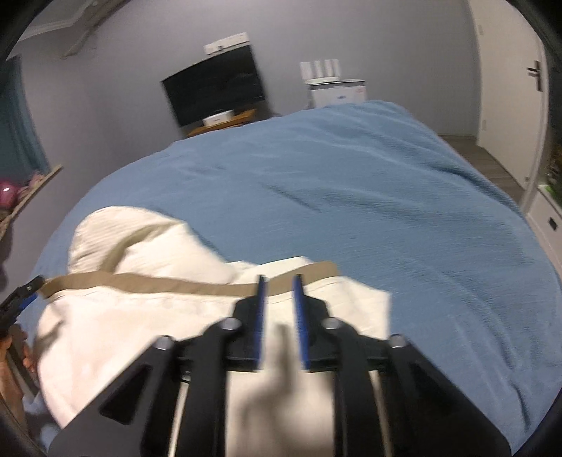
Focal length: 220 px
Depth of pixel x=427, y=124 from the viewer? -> 129.6 centimetres.
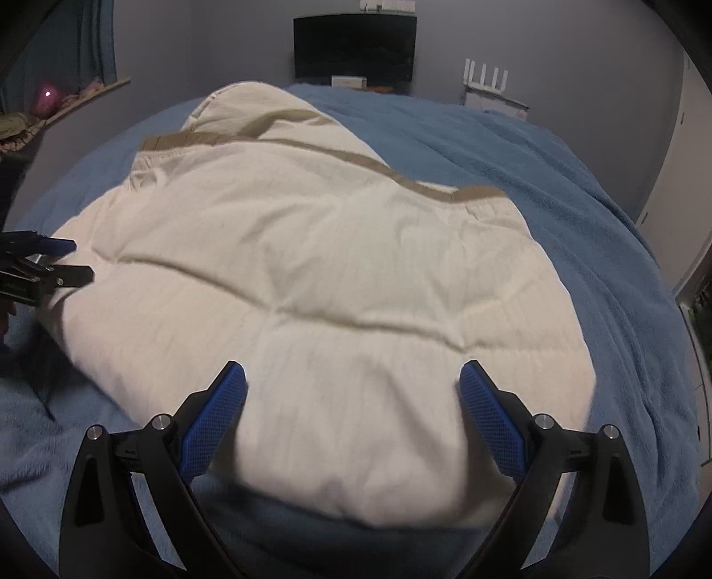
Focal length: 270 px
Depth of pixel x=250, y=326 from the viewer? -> 12.7 centimetres.
